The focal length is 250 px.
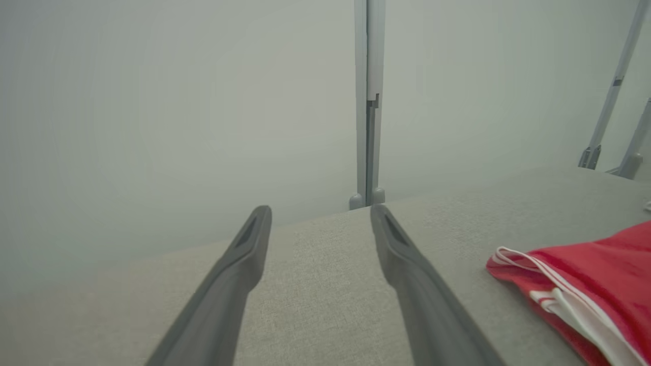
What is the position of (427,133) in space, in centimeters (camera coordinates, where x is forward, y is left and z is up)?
(72.0, -29.7, 17.7)

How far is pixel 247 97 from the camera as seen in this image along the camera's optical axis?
52.0cm

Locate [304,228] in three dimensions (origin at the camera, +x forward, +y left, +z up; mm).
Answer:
(355, 30, -49)

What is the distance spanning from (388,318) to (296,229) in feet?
0.606

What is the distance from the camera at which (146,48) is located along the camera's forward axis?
429mm

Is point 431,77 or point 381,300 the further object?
point 431,77

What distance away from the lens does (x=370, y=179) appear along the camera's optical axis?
0.718 m

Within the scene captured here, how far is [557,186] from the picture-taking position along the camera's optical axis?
439 mm

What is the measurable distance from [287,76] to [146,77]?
0.871 feet

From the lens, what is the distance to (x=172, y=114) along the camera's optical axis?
48.1cm

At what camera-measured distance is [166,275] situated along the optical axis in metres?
0.293

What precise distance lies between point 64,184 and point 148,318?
1.373 ft

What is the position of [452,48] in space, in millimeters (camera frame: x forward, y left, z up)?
(642, -335, 389)

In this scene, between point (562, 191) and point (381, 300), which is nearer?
point (381, 300)

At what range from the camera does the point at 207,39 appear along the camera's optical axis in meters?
0.458

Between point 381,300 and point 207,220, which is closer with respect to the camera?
point 381,300

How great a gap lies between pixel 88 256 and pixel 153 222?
6.01 inches

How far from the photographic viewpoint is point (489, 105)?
0.751 m

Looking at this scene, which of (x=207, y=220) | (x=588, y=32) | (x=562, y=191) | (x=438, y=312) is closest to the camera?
(x=438, y=312)

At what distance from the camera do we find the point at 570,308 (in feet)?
0.563

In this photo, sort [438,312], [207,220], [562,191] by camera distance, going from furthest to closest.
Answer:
[207,220] → [562,191] → [438,312]

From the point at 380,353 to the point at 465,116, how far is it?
29.90 inches

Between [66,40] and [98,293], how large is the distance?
0.422 meters
